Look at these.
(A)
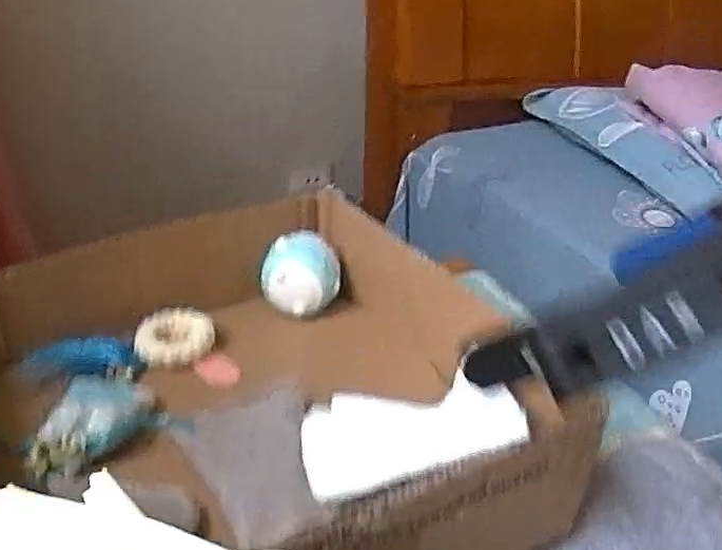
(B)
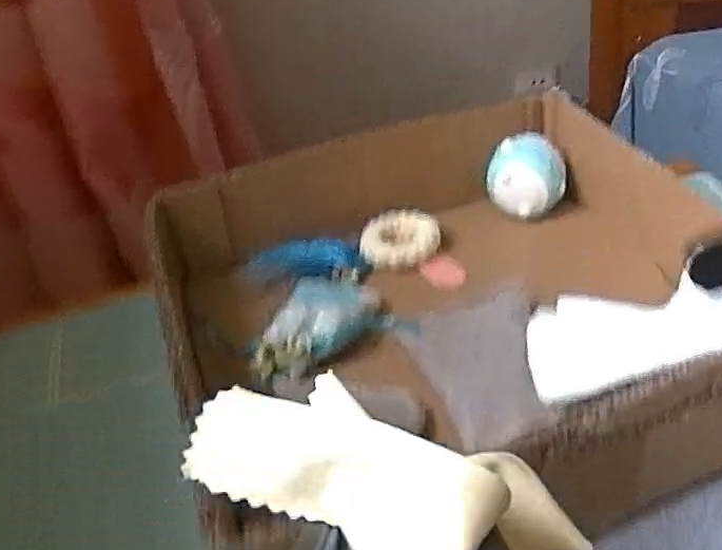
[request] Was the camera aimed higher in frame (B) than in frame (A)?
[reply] No.
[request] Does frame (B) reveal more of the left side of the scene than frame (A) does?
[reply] Yes.
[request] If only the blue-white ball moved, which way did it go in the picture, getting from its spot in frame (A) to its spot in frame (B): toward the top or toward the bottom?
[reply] Toward the top.
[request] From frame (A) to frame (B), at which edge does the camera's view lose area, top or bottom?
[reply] Top.
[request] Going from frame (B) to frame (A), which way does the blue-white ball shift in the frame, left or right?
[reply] Left.
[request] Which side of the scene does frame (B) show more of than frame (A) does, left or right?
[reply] Left.
